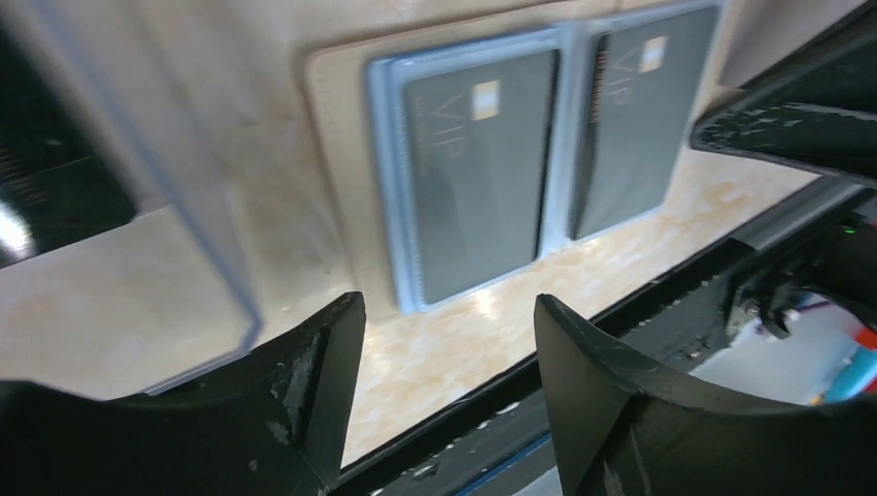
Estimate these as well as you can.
In order to align with the single card holder at x=333, y=165, should the arm translate left or right?
Left.

